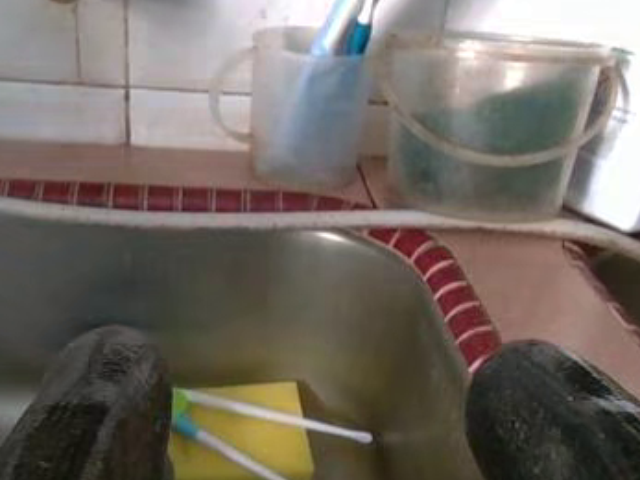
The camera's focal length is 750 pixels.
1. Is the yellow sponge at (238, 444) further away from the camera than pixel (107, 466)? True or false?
true
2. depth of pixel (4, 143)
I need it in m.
0.461 m
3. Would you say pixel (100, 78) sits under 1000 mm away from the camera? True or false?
true
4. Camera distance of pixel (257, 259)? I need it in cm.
42.3 cm
